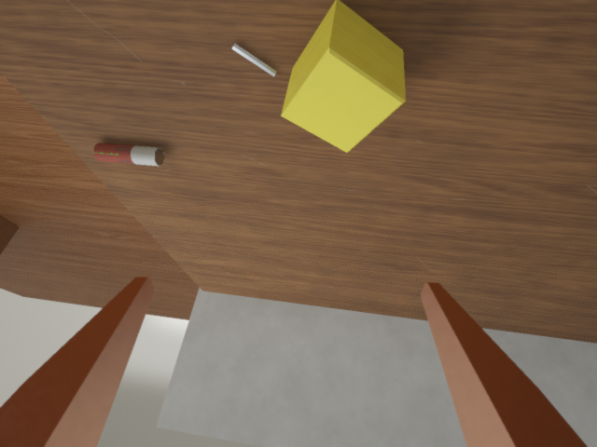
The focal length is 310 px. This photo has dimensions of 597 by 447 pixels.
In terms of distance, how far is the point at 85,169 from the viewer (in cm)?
146.0

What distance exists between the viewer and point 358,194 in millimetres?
332

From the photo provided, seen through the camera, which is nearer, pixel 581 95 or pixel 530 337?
pixel 581 95

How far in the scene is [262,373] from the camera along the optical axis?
0.661 meters

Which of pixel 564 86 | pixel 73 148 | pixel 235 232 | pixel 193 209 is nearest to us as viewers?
pixel 564 86

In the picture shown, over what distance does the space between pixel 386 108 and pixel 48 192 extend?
2.107 meters

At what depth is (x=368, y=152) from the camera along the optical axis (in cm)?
27.6

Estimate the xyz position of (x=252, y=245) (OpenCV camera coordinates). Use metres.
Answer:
(-0.073, 0.034, 0.484)

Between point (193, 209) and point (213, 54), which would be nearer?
point (213, 54)

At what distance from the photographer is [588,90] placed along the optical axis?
201 mm

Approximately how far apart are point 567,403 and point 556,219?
548mm

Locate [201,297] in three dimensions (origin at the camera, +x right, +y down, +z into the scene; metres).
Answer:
(-0.237, 0.180, 0.749)

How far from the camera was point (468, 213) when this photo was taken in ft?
1.097

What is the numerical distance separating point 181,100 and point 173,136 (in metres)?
0.049

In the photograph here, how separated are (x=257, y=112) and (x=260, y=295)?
0.538 m

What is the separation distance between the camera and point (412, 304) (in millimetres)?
621

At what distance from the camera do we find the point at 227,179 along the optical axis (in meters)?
0.342
